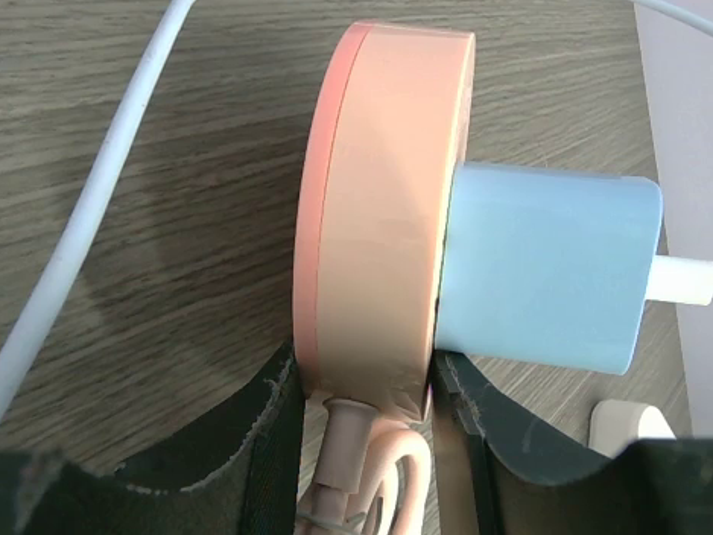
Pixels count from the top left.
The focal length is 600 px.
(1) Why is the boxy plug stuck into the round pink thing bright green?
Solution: It's light blue, not green.
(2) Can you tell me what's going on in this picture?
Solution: Black gripper fingers are holding a round pink socket with a light blue plug in it, above a wood-grain surface with white cable nearby.
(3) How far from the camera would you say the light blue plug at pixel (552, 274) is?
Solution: Approximately 11.7 cm
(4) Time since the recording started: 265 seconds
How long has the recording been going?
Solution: It has been going for 265 seconds.
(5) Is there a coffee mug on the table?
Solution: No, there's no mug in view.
